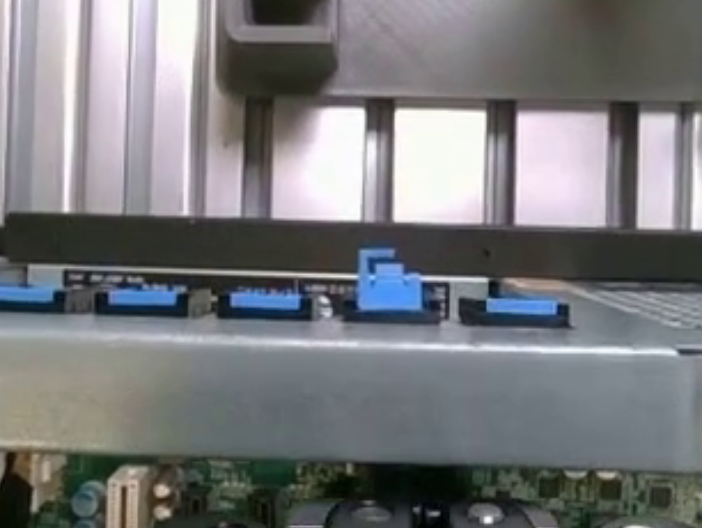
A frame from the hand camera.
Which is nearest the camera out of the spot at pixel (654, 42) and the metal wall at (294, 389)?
metal wall at (294, 389)

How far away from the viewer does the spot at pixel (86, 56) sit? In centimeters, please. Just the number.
29

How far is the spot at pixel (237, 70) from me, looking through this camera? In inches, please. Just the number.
11

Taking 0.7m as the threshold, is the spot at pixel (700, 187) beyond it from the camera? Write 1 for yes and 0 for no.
0

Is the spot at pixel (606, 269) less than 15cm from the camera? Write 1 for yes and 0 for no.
0

